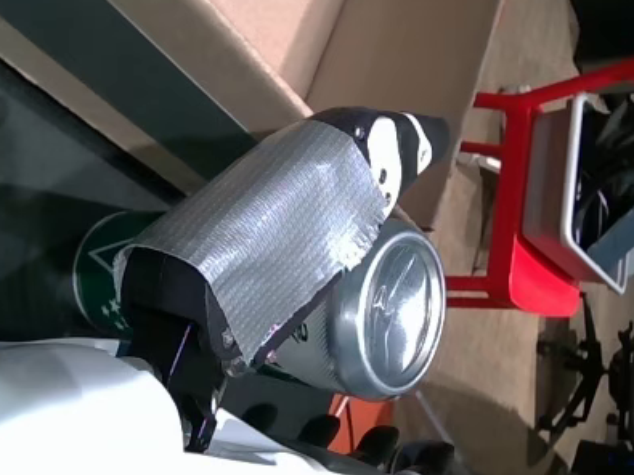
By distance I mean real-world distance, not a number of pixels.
<question>how far apart the spot at [520, 121] and the spot at [161, 95]</question>
<answer>110.5 cm</answer>
<question>Between the red chair at [546, 284] and the spot at [577, 371], how far is it?</question>
<answer>157.2 cm</answer>
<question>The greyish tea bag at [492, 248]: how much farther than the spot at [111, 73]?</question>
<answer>Greyish tea bag not visible</answer>
